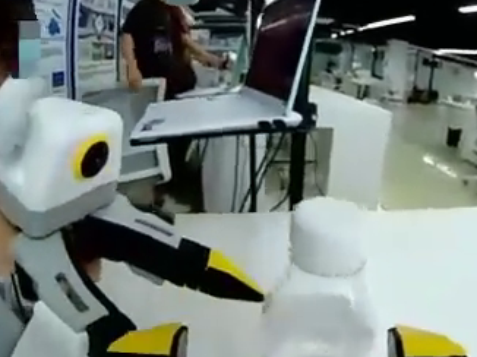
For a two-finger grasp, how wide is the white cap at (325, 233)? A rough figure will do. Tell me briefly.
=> The white cap at (325, 233): about 28mm.
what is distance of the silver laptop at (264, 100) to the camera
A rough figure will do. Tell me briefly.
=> 571mm from the camera.
